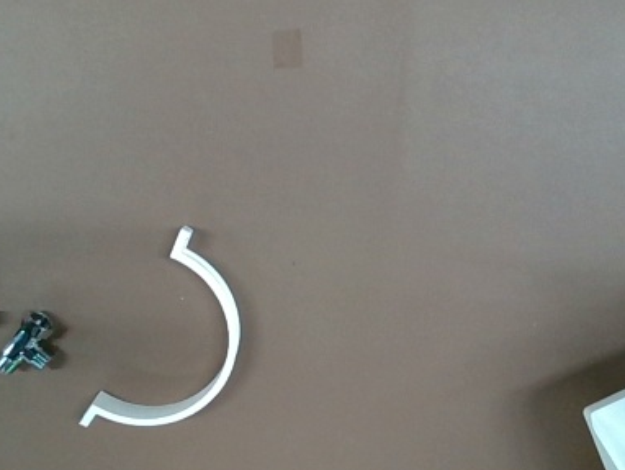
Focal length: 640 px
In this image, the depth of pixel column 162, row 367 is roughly 55.0 centimeters.
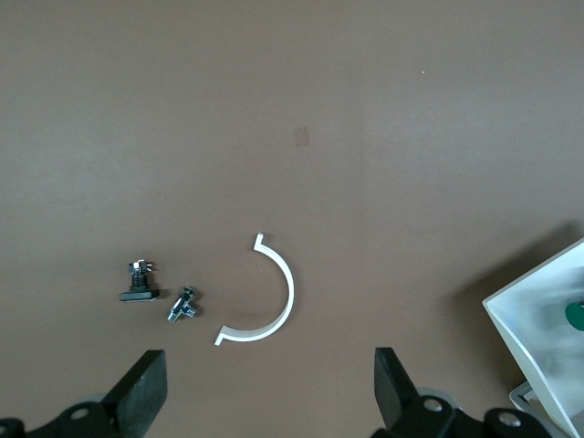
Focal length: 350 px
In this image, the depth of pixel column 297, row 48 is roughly 54.2 centimeters.
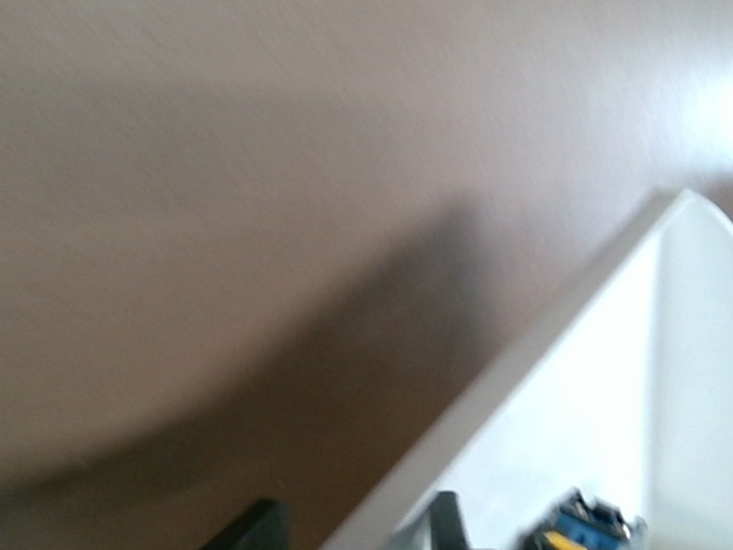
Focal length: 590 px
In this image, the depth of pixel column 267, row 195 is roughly 17.8 centimeters.
